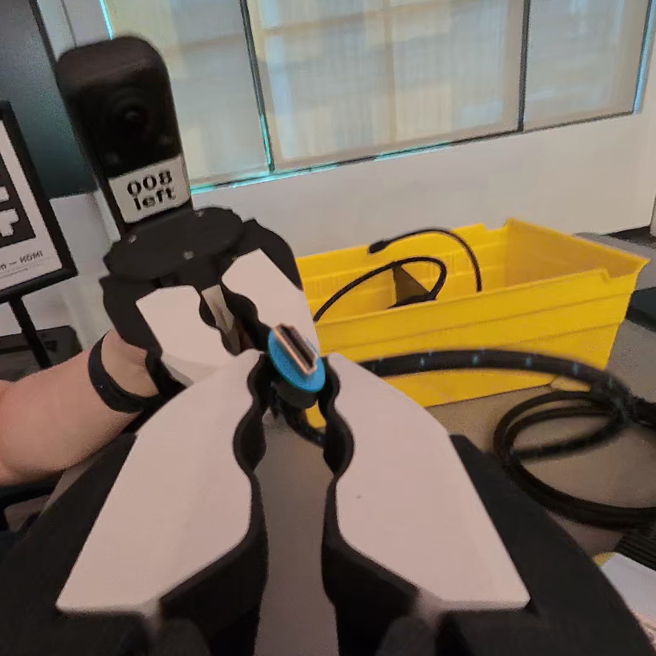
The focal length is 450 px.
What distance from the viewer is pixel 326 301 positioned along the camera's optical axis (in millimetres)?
555

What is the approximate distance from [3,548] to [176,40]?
280.6cm

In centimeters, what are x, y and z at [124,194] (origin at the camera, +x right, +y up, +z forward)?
(-10.4, 6.5, 23.4)

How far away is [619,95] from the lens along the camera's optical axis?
10.099 feet

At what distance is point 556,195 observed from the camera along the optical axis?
3.153 m

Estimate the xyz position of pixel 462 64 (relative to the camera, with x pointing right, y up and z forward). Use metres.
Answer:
(0.758, 1.476, 2.872)

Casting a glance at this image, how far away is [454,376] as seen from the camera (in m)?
0.391

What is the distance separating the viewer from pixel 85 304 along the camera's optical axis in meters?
2.680

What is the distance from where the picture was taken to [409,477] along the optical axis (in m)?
0.083

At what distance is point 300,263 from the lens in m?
0.542

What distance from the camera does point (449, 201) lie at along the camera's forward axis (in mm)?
3060

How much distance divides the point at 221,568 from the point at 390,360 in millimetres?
93

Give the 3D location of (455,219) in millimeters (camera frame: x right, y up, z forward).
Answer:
(809, 662, 3101)

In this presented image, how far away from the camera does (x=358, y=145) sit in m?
2.921
